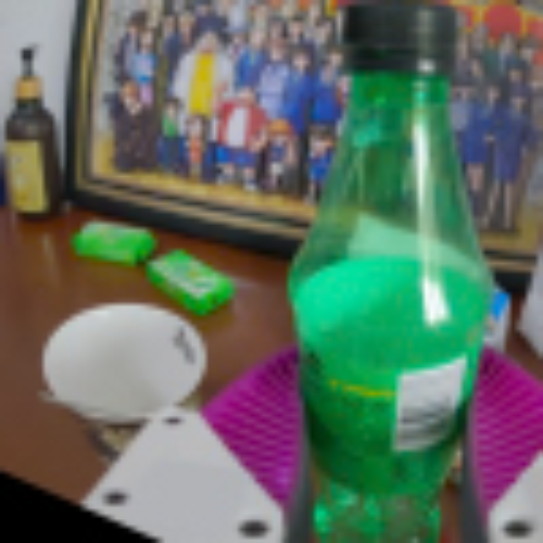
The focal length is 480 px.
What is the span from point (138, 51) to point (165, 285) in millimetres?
278

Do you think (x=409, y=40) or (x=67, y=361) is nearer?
(x=409, y=40)

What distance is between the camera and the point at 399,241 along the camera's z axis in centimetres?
9.9

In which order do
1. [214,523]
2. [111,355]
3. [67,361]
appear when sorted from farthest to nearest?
[111,355] > [67,361] > [214,523]

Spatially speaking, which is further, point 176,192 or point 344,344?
point 176,192

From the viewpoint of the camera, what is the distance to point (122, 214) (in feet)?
1.88

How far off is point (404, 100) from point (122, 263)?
0.45 metres

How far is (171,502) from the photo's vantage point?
0.08 meters

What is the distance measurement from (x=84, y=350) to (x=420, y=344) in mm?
227

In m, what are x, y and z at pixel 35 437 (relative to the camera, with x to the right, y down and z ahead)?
(-0.177, 0.129, 0.293)

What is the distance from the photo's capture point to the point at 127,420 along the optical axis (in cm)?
21.3

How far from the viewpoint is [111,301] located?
44.3 cm

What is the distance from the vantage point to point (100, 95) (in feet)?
1.78

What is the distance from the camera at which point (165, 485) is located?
0.09 m

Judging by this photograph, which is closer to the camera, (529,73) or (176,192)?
(529,73)

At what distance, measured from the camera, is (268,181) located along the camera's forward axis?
50.6 cm

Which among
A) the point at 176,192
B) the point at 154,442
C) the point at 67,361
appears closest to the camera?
the point at 154,442

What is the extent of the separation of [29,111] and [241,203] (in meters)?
0.29

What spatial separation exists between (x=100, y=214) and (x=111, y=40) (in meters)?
0.22

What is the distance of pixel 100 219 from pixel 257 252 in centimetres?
21.3

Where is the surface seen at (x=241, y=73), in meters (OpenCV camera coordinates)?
(-0.038, -0.207, 0.477)

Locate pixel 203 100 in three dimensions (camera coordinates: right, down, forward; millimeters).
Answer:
(-81, -183, 500)

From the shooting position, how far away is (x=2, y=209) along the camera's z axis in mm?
582
